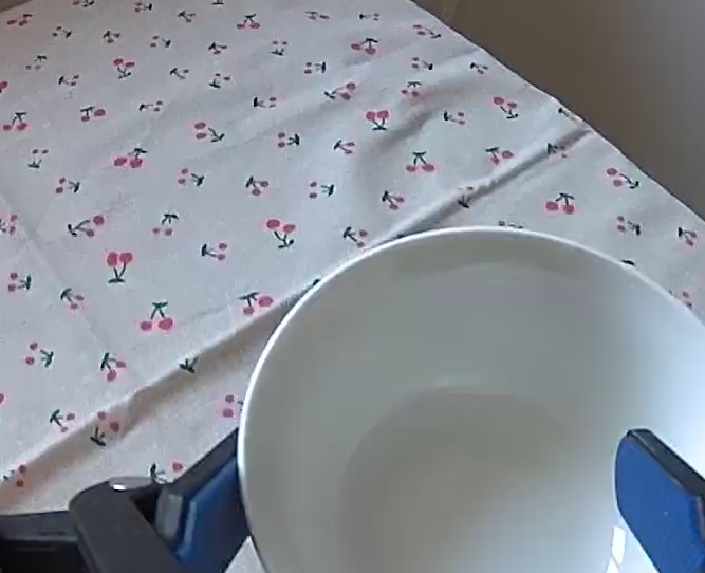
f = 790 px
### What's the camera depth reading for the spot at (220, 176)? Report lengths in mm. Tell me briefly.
Depth: 379 millimetres.

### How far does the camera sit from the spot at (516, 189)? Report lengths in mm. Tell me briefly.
Around 382 millimetres.

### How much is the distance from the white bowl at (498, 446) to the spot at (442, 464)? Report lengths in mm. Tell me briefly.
roughly 13 millimetres

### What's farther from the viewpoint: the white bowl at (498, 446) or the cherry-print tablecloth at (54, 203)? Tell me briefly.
Looks like the cherry-print tablecloth.

